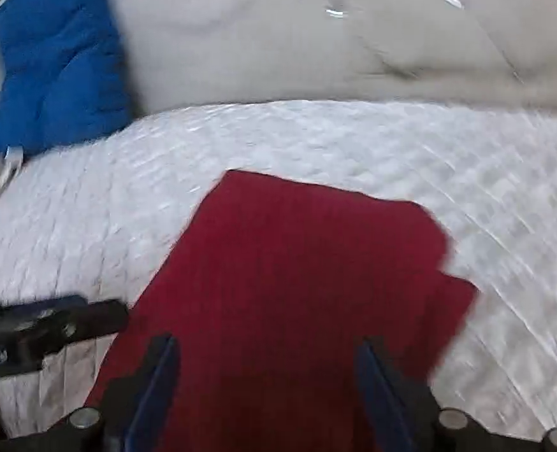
So is point [185, 25] further from the camera than 13 inches, would you say?

Yes

Give the depth of point [454, 211] relative to the camera. Report lengths in inches.

12.0

Camera-to-point [58, 254] range? Report lengths in inches.

16.5

i need the depth for point [348, 139]
Report lengths in inches.

17.2

Which has more distance from the camera: point [362, 104] or point [7, 324]?

point [362, 104]

What depth does the camera see point [0, 247] at? Report lengths in inches.

19.0

